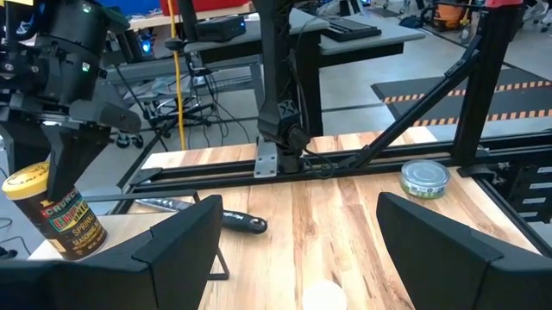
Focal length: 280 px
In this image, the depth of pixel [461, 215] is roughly 49.2 centimeters.
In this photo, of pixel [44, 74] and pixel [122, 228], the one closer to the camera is pixel [44, 74].
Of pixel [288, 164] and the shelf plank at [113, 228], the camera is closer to the shelf plank at [113, 228].
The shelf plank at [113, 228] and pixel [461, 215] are 55.2 centimeters apart.
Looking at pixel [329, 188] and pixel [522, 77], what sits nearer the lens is pixel [329, 188].
